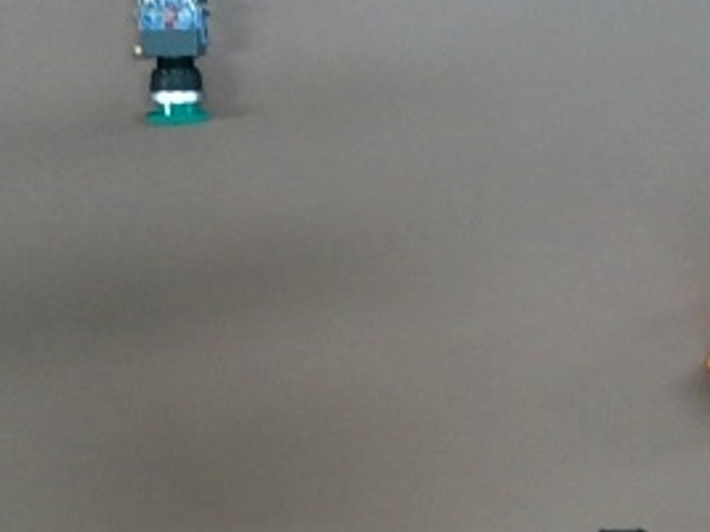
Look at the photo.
The photo places the green-capped button @ (174,41) at a depth of 56.0 cm.
From the look of it, the spot at (583,73) is 57.9 cm from the camera.
From where the picture was taken, the spot at (208,174) is about 61.0 cm away.
